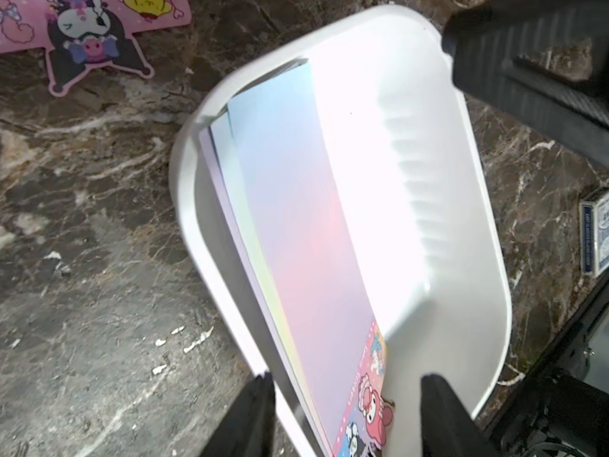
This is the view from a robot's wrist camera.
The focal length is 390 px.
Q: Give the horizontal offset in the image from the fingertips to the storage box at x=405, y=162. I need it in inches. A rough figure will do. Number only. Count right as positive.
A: 2
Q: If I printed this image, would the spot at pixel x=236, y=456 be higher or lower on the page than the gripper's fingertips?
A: lower
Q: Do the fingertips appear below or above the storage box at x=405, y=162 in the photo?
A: below
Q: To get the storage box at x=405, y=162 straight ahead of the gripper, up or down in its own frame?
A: down
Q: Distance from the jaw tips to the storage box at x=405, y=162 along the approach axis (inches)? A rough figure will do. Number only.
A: 7
